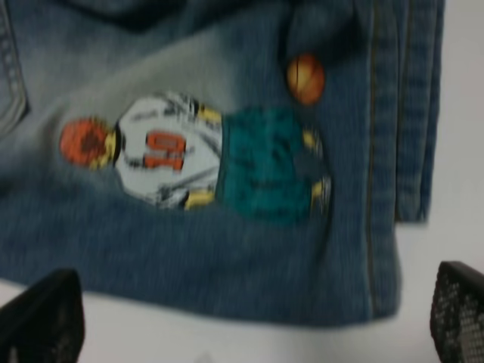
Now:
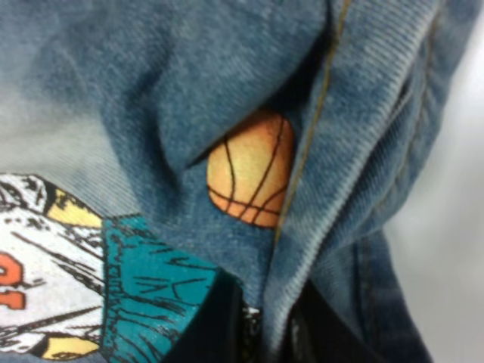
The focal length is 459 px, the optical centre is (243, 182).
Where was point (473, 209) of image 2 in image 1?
out of view
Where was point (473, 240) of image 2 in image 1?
out of view
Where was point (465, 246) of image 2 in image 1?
out of view
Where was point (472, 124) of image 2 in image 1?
out of view
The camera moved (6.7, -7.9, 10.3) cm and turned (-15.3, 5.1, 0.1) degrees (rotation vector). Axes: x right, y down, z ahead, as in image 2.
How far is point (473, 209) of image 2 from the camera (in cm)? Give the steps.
Match in image 1: out of view, so can't triangulate
Depth by eye ≈ 19.9 cm
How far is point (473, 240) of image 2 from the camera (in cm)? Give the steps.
Match in image 1: out of view, so can't triangulate
Depth by eye ≈ 20.4 cm
